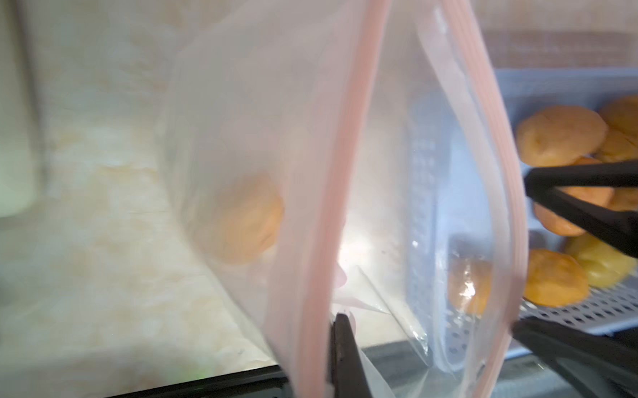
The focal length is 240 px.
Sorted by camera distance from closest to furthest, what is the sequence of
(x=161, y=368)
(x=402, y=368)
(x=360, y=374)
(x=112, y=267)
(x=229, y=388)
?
(x=360, y=374) → (x=112, y=267) → (x=161, y=368) → (x=229, y=388) → (x=402, y=368)

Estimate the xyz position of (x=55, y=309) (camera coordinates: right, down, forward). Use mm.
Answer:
(-250, 99, 241)

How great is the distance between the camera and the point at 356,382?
0.064m

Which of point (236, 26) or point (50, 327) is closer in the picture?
point (236, 26)

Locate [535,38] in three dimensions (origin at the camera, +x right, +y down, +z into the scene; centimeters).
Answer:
(25.3, -17.5, 26.8)

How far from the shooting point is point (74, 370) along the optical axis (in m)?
0.255

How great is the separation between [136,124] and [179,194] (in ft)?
0.222

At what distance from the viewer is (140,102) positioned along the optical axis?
221mm

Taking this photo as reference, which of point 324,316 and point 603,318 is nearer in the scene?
point 324,316

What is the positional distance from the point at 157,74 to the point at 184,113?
1.40 inches

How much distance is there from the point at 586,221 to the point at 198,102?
0.983 ft

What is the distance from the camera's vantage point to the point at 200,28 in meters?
0.218

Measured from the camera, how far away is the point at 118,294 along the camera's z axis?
0.814 ft

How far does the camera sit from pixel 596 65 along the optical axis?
0.288 m

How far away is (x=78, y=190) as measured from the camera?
22.6cm

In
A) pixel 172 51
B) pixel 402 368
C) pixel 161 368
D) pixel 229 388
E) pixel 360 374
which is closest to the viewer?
pixel 360 374

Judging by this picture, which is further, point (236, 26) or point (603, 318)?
point (603, 318)

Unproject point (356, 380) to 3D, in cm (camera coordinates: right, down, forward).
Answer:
(1.0, 4.6, 6.5)

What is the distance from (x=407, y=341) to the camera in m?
0.315

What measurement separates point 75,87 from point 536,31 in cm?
47.1

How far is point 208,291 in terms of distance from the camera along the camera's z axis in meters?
0.262

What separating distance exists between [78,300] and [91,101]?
176 millimetres

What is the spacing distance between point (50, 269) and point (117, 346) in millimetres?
93
